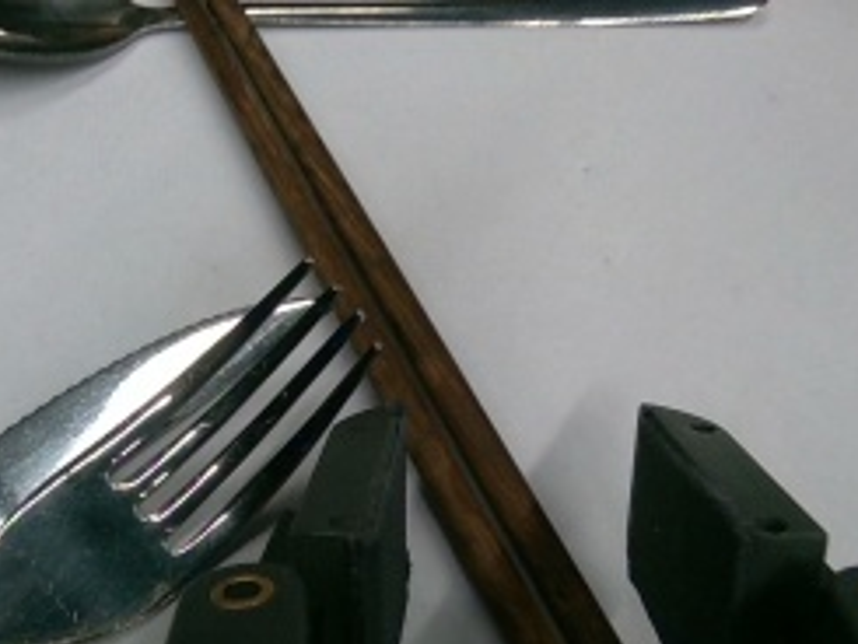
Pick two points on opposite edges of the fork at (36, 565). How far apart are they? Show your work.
Actual span: about 2.0 cm
Endpoints: (4, 528), (96, 634)
Span in pixels = sqrt((96 - 4)^2 + (634 - 528)^2) = 140 px
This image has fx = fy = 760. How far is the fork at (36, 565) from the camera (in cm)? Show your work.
Depth = focal length * actual span / span in pixels = 760 * 2.0 / 140 = 10.9 cm
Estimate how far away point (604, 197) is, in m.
0.145
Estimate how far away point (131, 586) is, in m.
0.105
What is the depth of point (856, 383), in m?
0.136
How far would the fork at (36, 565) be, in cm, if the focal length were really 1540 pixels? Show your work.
Depth = focal length * actual span / span in pixels = 1540 * 2.0 / 140 = 22.0 cm
